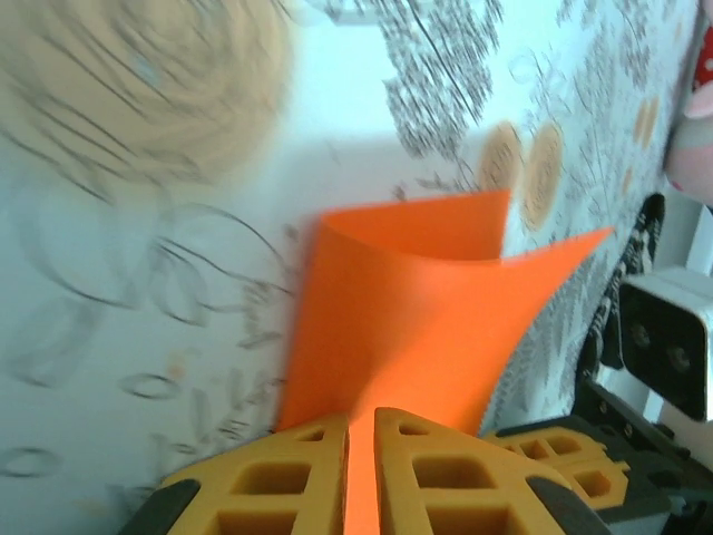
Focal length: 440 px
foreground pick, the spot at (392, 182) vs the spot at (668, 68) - the spot at (392, 182)
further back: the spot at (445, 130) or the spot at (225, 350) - the spot at (445, 130)
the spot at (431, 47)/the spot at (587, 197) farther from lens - the spot at (587, 197)
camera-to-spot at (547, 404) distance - 27.0 cm
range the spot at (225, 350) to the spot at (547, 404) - 25.5 cm
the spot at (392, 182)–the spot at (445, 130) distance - 2.2 cm
